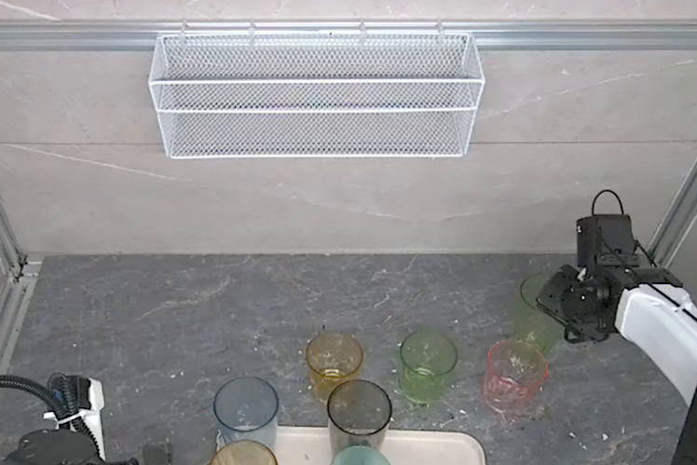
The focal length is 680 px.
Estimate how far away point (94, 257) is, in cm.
124.0
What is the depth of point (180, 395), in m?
1.054
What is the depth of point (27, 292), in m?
1.211
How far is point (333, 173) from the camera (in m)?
1.134
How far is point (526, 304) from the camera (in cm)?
98.3
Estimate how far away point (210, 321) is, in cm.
115.0
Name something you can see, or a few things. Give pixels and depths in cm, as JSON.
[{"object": "tall blue glass", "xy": [247, 400], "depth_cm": 87.4}, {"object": "short green glass", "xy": [426, 362], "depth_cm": 104.6}]
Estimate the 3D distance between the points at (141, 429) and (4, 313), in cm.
40.0
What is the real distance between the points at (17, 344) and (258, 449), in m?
0.516
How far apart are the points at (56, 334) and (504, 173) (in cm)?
79.4
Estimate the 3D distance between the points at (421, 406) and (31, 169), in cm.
74.5
